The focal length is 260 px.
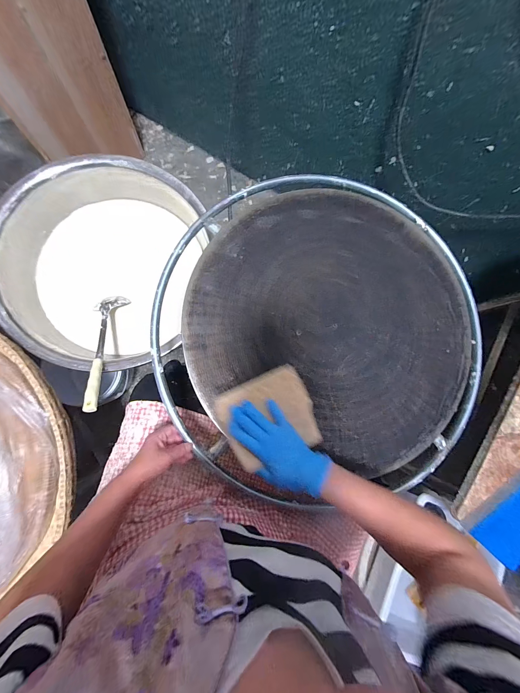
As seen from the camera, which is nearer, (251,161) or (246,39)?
(246,39)

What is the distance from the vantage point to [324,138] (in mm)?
840

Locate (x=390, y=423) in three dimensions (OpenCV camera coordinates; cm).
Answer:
(25.4, 15.1, 49.8)

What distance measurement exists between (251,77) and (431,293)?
2.719ft

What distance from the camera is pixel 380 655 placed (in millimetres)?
199

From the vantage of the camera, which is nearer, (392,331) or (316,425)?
(316,425)

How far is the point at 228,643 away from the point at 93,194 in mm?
929

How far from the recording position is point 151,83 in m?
0.955

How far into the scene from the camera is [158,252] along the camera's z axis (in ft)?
2.728

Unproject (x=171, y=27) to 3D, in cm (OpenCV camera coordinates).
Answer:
(-26.0, -94.0, 75.3)

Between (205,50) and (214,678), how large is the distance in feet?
4.111

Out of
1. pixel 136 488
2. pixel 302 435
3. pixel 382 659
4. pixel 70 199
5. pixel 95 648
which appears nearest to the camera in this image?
pixel 95 648

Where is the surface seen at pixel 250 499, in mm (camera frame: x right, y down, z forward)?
(-21, 334, 557)

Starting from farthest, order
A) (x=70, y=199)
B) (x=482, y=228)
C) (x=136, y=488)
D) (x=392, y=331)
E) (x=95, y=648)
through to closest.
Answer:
(x=482, y=228) → (x=70, y=199) → (x=392, y=331) → (x=136, y=488) → (x=95, y=648)

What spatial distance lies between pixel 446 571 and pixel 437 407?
282 millimetres

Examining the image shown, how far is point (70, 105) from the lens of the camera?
0.732 meters

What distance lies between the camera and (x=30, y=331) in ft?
2.020

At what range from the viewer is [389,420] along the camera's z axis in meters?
0.498

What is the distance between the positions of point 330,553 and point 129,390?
803 mm

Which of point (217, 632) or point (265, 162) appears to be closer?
point (217, 632)

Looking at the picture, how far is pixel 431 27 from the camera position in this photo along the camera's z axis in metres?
0.513

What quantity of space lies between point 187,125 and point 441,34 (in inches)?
35.20

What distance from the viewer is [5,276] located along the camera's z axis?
620 millimetres
